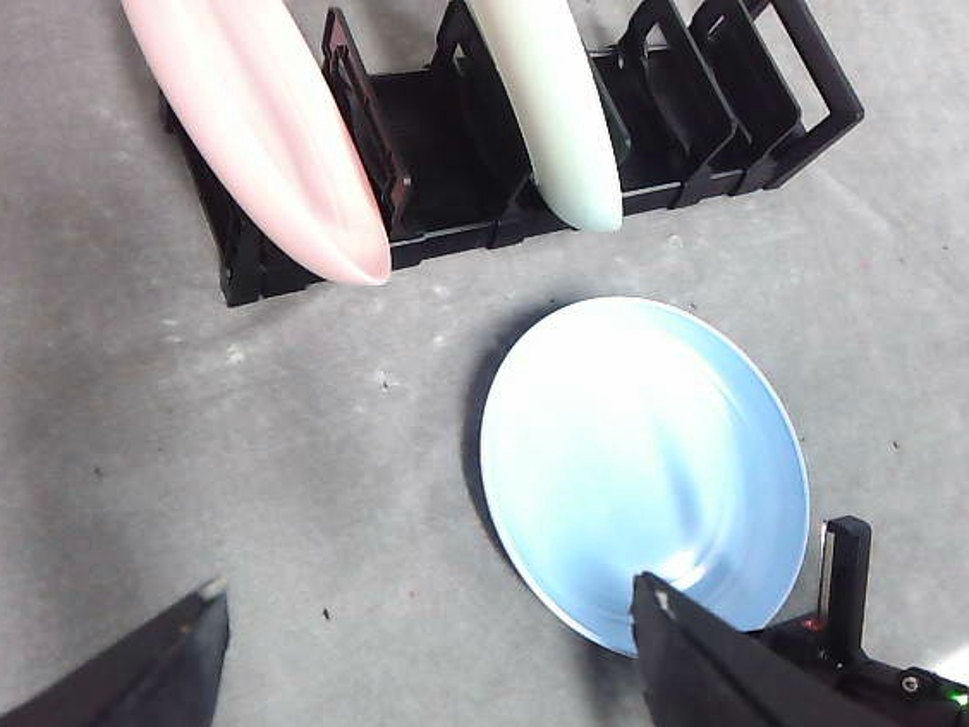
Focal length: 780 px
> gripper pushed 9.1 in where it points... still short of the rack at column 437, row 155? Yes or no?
Yes
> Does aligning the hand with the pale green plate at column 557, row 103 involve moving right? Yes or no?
Yes
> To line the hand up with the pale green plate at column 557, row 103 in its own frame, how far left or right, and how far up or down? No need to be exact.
Move 5 cm right and 8 cm up.
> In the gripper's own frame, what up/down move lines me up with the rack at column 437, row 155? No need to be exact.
Move 5 cm up.
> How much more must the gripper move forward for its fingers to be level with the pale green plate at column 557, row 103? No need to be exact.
Still 25 cm.
